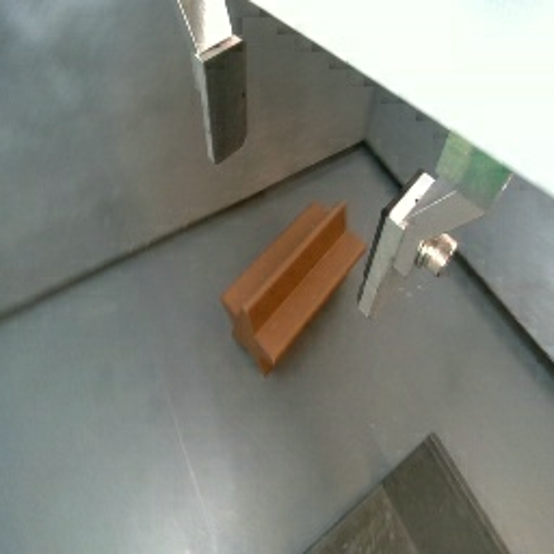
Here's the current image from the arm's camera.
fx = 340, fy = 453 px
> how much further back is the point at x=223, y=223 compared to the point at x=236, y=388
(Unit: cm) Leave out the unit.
6.7
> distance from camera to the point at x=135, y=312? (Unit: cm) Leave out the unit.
26.5
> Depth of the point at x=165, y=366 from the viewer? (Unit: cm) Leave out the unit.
24.6
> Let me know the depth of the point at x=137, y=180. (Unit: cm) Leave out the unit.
27.6
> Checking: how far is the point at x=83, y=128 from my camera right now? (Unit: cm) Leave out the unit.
25.7
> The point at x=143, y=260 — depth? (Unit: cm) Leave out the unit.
28.7
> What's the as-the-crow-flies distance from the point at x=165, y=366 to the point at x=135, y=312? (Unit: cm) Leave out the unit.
4.5
